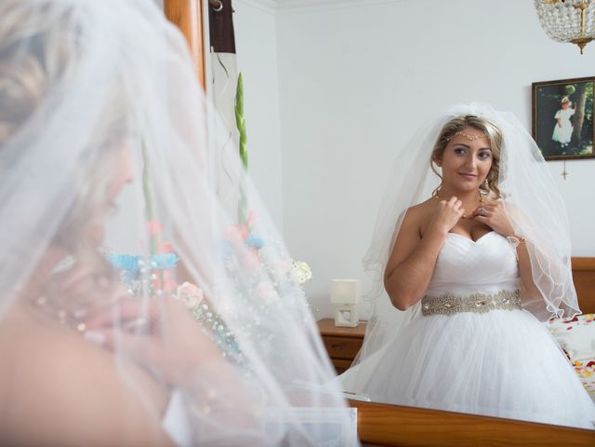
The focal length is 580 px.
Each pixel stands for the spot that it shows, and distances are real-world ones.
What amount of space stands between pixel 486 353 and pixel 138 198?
3.07 ft

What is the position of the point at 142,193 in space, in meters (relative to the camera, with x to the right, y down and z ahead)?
(-0.16, -0.03, 0.60)

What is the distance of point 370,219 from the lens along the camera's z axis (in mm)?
2312

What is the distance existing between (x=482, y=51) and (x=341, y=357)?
46.6 inches

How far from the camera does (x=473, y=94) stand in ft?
6.89

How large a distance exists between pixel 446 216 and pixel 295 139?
1.20 metres

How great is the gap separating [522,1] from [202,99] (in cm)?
191

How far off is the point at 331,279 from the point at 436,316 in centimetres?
120

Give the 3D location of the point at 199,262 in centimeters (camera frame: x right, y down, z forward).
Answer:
(-11, 4, 62)

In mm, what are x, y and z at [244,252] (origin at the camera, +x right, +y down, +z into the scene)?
(-67, 37, 721)

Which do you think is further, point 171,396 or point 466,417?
point 466,417

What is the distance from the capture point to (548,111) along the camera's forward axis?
2.07m

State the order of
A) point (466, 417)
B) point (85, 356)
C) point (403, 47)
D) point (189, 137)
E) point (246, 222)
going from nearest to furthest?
point (85, 356), point (189, 137), point (246, 222), point (466, 417), point (403, 47)

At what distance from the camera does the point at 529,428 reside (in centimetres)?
96

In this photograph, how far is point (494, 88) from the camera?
2.06 metres

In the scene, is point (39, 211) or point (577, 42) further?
point (577, 42)

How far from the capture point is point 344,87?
2223 mm

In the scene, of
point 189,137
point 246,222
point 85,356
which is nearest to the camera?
point 85,356

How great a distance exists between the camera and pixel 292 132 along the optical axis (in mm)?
2432

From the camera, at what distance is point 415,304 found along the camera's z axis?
56.5 inches

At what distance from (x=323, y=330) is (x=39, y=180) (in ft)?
6.31

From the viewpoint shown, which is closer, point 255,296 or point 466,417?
point 255,296

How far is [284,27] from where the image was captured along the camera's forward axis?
8.31 feet
